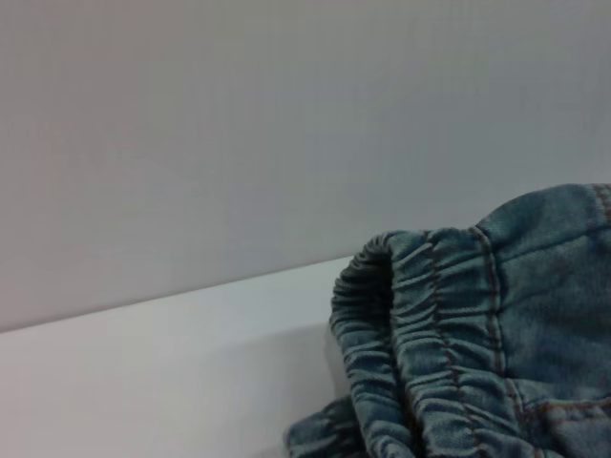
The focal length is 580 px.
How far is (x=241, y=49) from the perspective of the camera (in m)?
0.227

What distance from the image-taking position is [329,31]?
0.231 m

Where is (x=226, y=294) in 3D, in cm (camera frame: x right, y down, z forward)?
(-3.7, 3.2, 29.5)

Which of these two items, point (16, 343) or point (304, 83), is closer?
point (304, 83)

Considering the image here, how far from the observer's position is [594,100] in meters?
0.284

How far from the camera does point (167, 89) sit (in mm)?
229

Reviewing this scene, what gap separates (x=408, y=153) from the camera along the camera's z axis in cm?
27.5

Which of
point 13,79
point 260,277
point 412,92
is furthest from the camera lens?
point 260,277

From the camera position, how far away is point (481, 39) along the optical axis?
9.84 inches

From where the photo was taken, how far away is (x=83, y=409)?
247mm

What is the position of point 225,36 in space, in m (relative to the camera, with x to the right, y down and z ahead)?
(-0.028, -0.074, 0.223)

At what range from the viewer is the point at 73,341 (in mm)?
278

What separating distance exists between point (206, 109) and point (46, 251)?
0.318ft

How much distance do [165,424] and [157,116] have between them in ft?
0.409

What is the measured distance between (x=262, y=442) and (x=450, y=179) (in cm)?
15.4

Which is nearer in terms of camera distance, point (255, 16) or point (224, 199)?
point (255, 16)

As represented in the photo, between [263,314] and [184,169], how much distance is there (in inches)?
3.21
